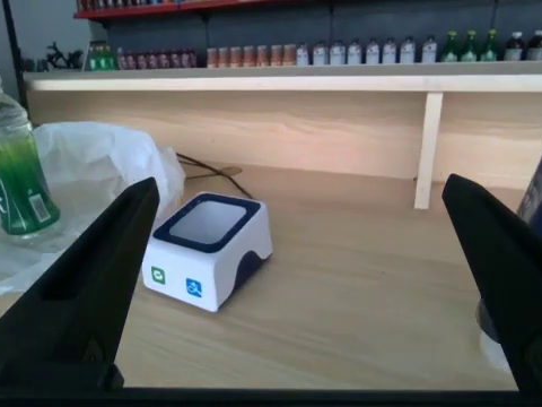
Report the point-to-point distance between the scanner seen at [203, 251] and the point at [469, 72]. My estimate is 38.3 cm.
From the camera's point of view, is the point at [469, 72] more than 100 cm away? no
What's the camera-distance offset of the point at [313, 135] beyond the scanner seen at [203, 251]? That's about 31.0 cm.
